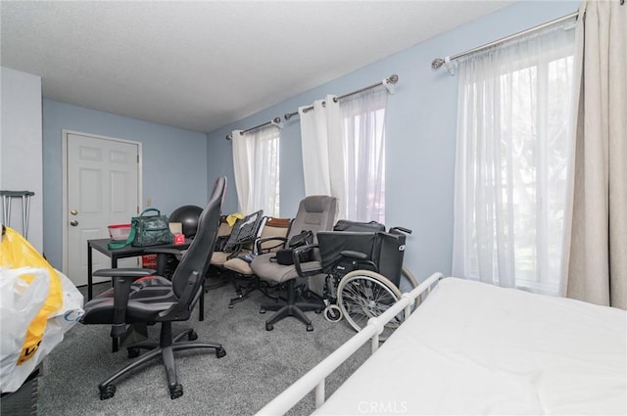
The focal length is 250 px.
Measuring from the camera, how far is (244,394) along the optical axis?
1339 millimetres

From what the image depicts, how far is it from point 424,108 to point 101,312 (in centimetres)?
253

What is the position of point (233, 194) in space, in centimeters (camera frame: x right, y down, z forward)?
(-131, -23, 416)

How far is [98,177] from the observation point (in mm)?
3537

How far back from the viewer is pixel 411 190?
7.20 ft

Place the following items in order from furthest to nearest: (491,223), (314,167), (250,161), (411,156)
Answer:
(250,161) → (314,167) → (411,156) → (491,223)

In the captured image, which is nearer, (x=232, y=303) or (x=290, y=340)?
(x=290, y=340)

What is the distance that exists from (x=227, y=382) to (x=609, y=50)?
272cm

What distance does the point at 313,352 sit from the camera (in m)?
1.71

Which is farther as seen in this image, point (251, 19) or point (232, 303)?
point (232, 303)

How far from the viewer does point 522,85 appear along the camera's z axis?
5.42 feet

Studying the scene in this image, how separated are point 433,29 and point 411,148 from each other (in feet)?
2.97

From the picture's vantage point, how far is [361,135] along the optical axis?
8.09 ft

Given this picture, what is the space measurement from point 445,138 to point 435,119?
18 centimetres

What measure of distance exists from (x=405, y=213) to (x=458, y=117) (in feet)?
2.78

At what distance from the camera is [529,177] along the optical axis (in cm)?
163

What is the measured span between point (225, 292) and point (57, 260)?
2.27m

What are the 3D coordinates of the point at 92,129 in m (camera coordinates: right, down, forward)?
(-3.03, -1.07, 3.47)

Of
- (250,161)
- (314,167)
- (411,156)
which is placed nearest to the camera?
(411,156)

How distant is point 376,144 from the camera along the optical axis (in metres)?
2.38

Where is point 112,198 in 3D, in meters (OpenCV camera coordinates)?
(-2.90, -0.14, 3.64)

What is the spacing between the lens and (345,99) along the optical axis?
2.59m

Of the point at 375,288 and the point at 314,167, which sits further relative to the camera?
the point at 314,167
